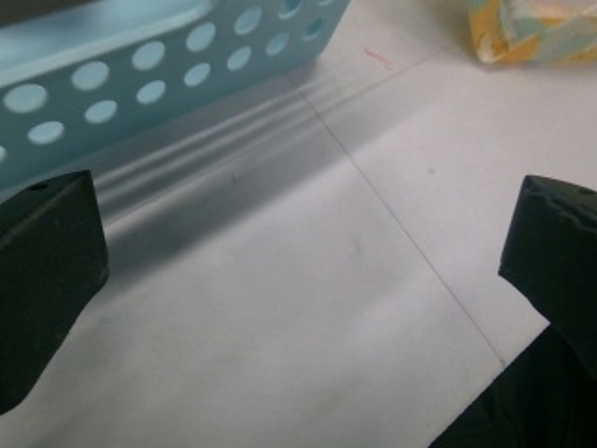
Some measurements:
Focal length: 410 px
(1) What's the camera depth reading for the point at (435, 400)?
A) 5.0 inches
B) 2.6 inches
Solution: A) 5.0 inches
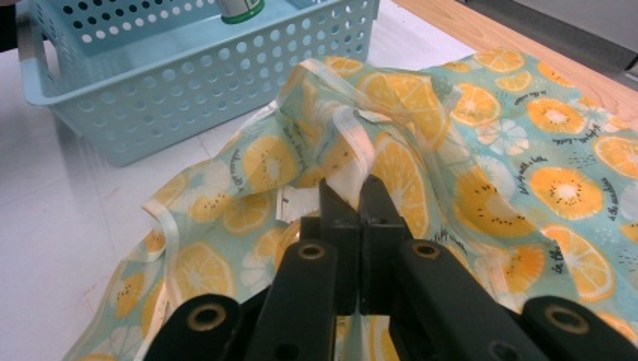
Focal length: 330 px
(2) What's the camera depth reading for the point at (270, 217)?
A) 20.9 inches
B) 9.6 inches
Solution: B) 9.6 inches
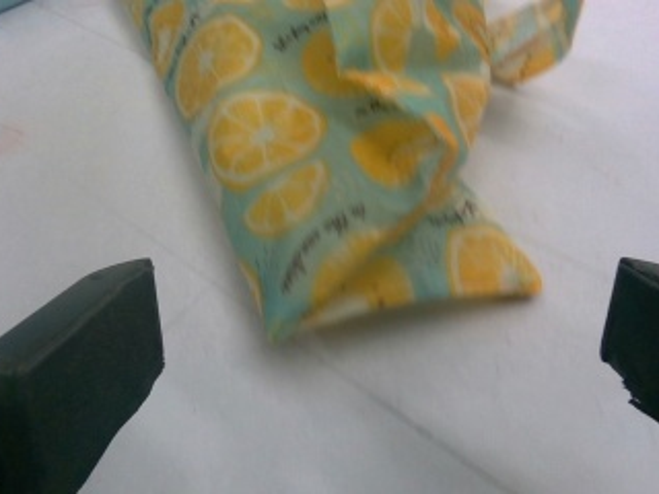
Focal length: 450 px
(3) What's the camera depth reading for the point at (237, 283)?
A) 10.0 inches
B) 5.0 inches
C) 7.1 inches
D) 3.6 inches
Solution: C) 7.1 inches
